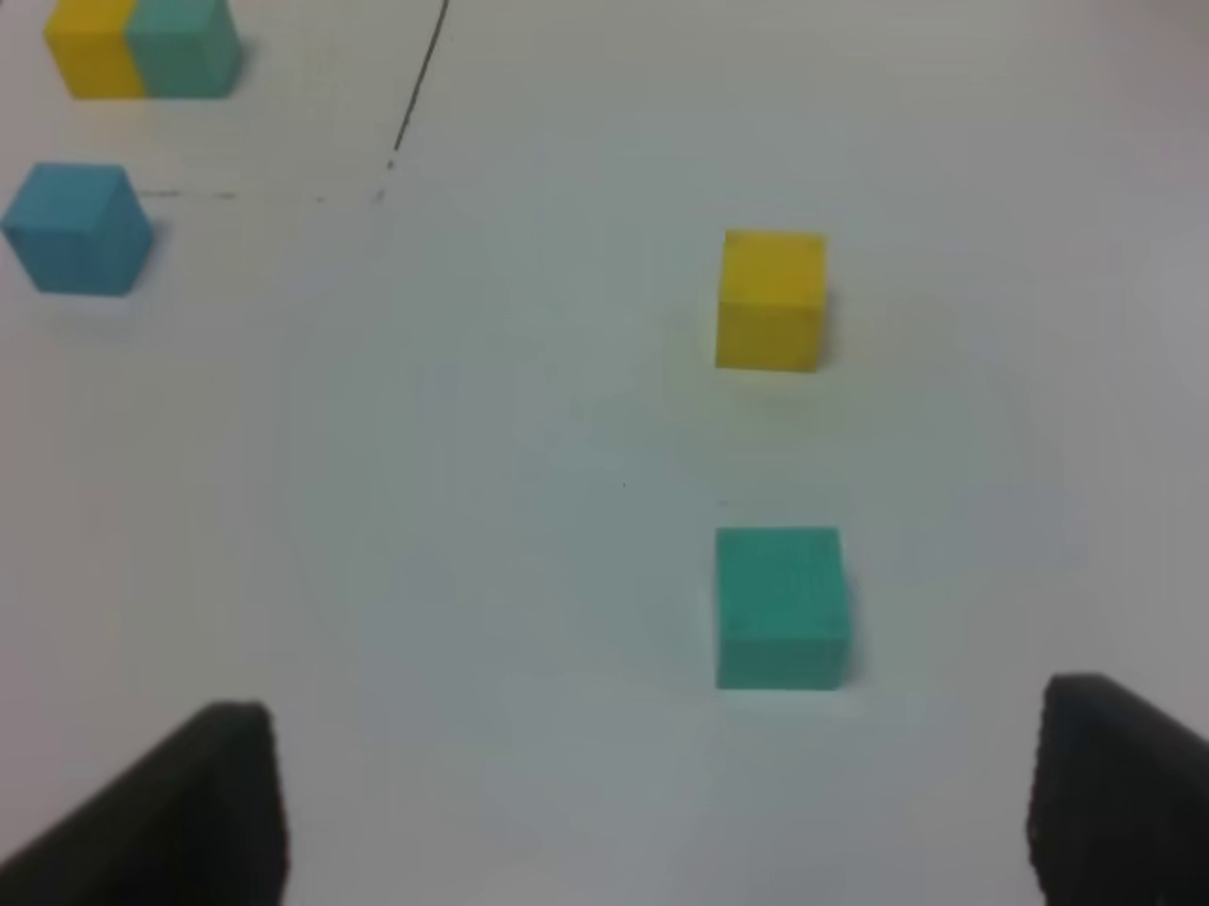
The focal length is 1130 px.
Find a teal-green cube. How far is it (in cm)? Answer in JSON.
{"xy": [779, 604], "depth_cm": 36.0}
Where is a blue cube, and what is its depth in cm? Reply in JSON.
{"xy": [76, 227], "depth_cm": 48.0}
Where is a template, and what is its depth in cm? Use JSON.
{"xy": [142, 46], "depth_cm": 57.4}
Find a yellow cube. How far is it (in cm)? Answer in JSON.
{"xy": [773, 301], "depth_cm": 43.8}
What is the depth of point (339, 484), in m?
0.44
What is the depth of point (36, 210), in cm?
48.8
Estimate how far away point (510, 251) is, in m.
0.52
